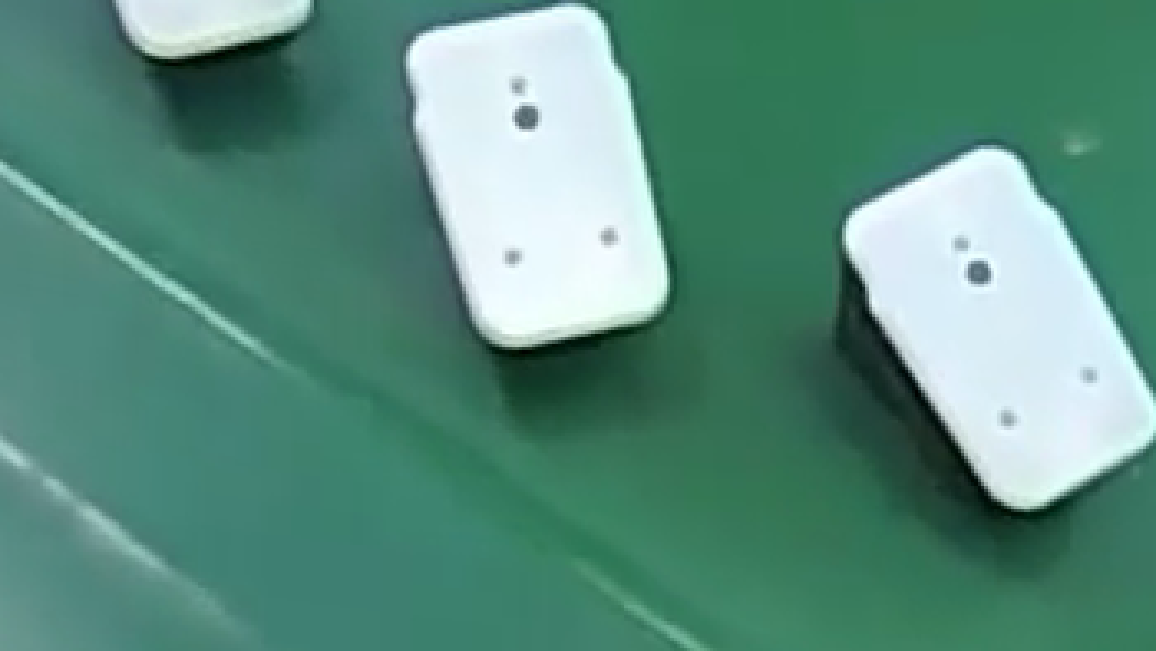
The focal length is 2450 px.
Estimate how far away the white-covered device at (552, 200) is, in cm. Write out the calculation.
Edge pixels: (500, 16), (576, 344)
Physical size: about 7.1 cm
Apparent size = sqrt((576 - 500)^2 + (344 - 16)^2) = 337 px
Distance = focal length * physical size / apparent size = 2450 * 7.1 / 337 = 51.6 cm
